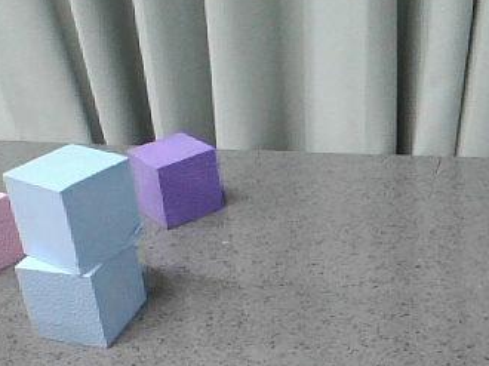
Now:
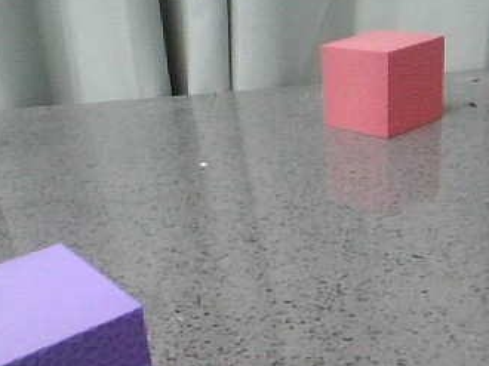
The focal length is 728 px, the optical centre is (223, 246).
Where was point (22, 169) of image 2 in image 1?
[260, 236]
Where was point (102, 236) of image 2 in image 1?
[326, 337]
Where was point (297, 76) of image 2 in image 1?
out of view
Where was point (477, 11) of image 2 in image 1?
out of view
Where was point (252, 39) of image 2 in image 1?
[484, 111]
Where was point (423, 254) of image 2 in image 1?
out of view
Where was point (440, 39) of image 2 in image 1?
out of view
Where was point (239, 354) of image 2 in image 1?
out of view
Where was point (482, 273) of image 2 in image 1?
out of view
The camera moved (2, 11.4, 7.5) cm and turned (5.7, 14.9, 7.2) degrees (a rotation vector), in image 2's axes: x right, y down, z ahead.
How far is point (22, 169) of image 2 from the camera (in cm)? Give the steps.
Same point in image 1: (260, 236)
Lens distortion: small
With the camera's turn undone = (260, 236) rotated by (-5.7, -14.9, -7.2) degrees = (72, 317)
Parallax in y = 317 - 169 = 148 px
Pixels from centre = 317 - 246 = 71 px
Depth = (focal length × move down - pixels from centre × move ahead) / parallax = (728 × 11.4 - 71 × 7.5) / 148 = (8299.2 - 532.5) / 148 = 7766.7 / 148 = 52.5 cm
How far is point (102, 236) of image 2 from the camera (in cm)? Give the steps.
Same point in image 1: (326, 337)
Lens distortion: small
With the camera's turn undone = (326, 337) rotated by (-5.7, -14.9, -7.2) degrees = (151, 409)
Parallax in y = 409 - 236 = 173 px
Pixels from centre = 409 - 246 = 163 px
Depth = (focal length × move down - pixels from centre × move ahead) / parallax = (728 × 11.4 - 163 × 7.5) / 173 = (8299.2 - 1222.5) / 173 = 7076.7 / 173 = 40.9 cm
